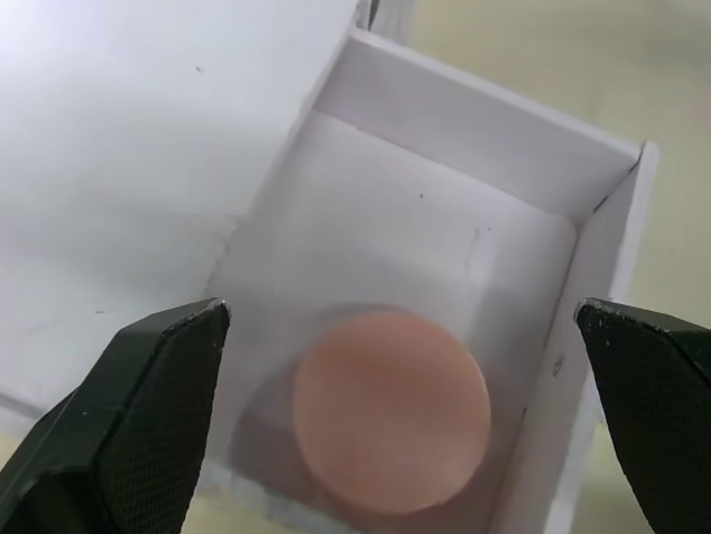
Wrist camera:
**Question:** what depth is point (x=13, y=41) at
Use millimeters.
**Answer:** 140

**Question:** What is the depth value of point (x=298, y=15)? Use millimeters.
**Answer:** 156

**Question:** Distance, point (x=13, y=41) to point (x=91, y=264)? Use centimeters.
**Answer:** 7.5

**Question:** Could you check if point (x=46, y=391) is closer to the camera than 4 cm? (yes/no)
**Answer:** no

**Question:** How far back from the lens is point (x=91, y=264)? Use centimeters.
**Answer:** 11.4

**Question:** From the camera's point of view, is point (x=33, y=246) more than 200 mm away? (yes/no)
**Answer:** no

